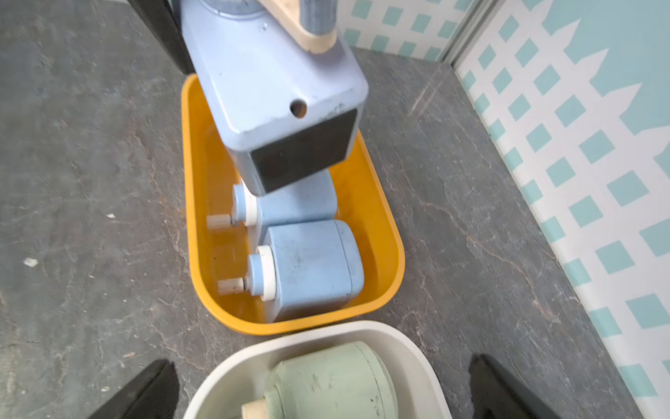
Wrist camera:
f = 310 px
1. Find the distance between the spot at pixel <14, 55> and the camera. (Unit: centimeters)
30.0
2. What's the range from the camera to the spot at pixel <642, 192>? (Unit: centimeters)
36.5
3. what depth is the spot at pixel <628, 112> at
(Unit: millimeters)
378
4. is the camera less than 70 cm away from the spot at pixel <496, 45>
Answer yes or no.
Yes
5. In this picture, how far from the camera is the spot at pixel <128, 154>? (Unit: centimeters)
28.9
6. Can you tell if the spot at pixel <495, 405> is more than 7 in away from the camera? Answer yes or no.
No
